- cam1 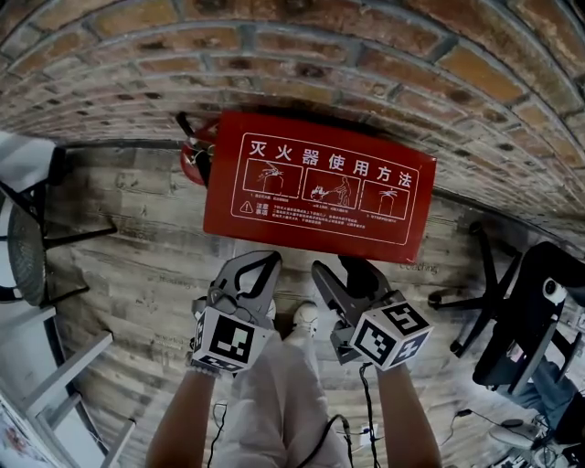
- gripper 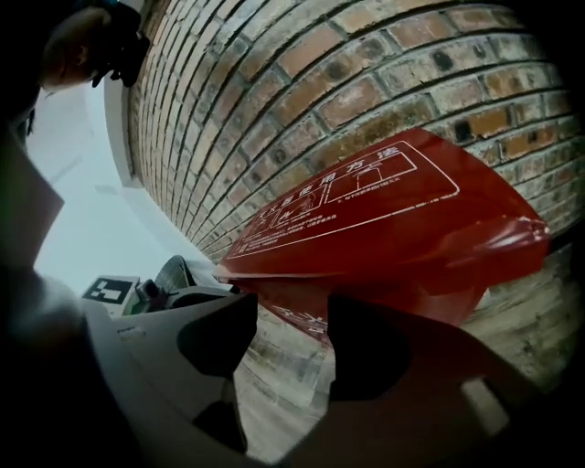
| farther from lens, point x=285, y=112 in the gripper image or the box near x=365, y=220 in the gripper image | point x=285, y=112 in the gripper image |
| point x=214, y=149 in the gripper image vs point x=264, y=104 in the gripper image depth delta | 11.4 cm |
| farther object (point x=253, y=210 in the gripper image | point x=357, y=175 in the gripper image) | point x=253, y=210 in the gripper image |
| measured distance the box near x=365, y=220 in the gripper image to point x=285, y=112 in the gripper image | 25.8 cm |
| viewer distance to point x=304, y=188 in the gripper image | 18.9 cm |
